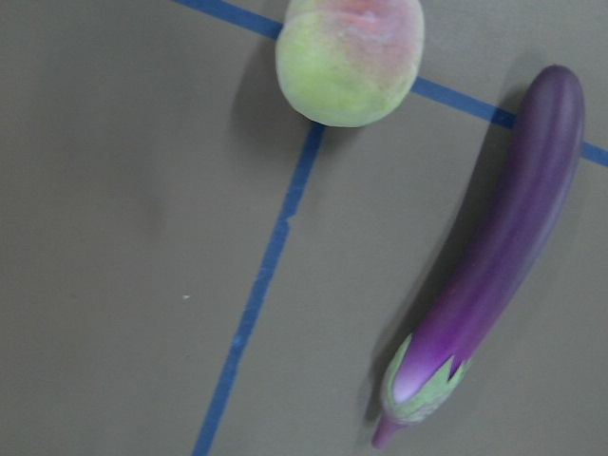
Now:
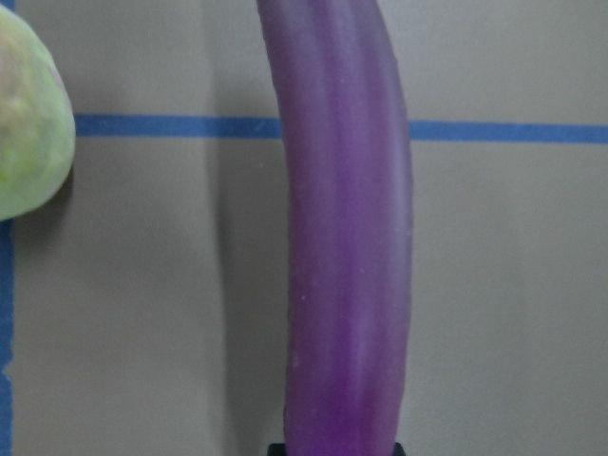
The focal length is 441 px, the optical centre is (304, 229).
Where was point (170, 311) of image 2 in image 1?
[398, 220]
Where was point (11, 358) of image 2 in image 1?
[294, 213]
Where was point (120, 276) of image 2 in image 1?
[376, 186]
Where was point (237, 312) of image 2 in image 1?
[438, 237]
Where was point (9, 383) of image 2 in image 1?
[288, 228]
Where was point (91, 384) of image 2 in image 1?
[335, 248]
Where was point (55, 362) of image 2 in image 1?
[319, 226]
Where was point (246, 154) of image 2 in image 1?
[486, 134]
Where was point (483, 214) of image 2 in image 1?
out of view
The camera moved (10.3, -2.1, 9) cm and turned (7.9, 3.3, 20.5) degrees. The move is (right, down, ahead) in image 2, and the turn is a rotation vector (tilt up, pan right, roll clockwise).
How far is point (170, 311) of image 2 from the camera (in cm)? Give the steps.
Same point in image 1: (398, 220)
Lens distortion: small
Corrected for the turn = (398, 220) rotated by (-7.9, -3.3, -20.5) degrees = (374, 252)
Disparity in x = 374 − 170 = 204 px
Pixels from centre = 374 − 304 = 70 px
Depth = (focal length × move right − pixels from centre × move ahead) / disparity = (441 × 10.3 − 70 × 9) / 204 = (4542.3 − 630) / 204 = 3912.3 / 204 = 19.2 cm
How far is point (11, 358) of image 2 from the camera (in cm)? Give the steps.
Same point in image 1: (294, 213)
Lens distortion: small
Corrected for the turn = (294, 213) rotated by (-7.9, -3.3, -20.5) degrees = (275, 282)
Disparity in x = 275 − 11 = 264 px
Pixels from centre = 275 − 304 = -29 px
Depth = (focal length × move right − pixels from centre × move ahead) / disparity = (441 × 10.3 − (-29) × 9) / 264 = (4542.3 − (-261)) / 264 = 4803.3 / 264 = 18.2 cm
